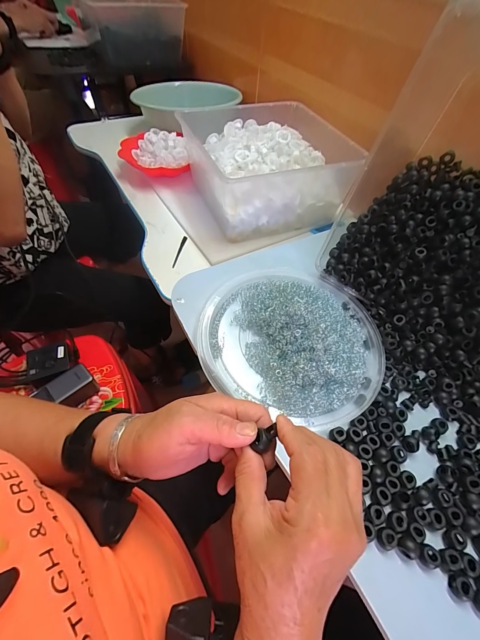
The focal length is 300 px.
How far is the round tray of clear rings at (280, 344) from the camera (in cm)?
38.2
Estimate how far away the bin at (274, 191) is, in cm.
65.7
